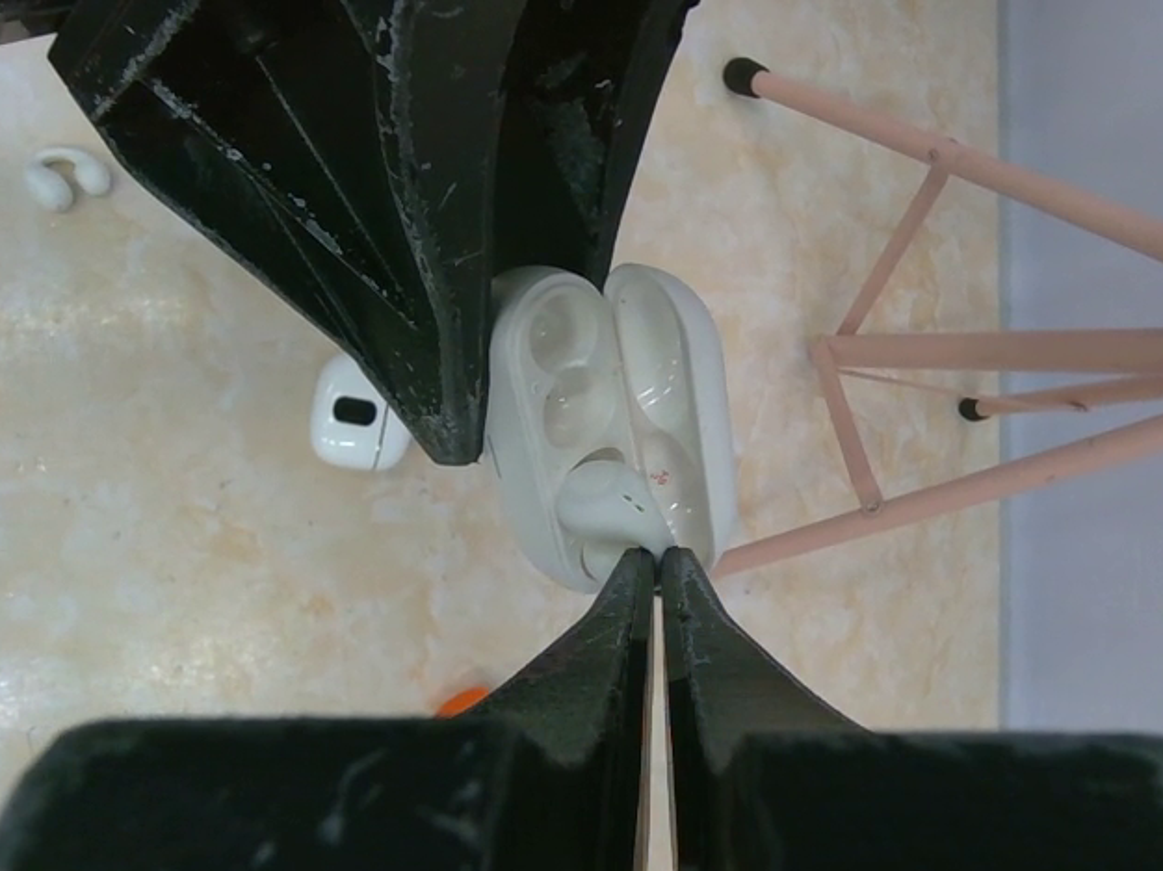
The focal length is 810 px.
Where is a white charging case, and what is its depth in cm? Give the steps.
Pixel: (608, 361)
Edges: (488, 437), (726, 411)
Size in pixels = √((726 − 488)² + (437 − 411)²) = 239 px
Physical size ≈ 4.4 cm
Distance from the camera = focal length × physical size / size in pixels = 810 × 4.4 / 239 = 14.9 cm
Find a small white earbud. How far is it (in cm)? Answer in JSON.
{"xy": [49, 190], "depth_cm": 31.6}
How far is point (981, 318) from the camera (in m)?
0.604
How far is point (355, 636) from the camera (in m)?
0.396
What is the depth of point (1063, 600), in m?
0.639
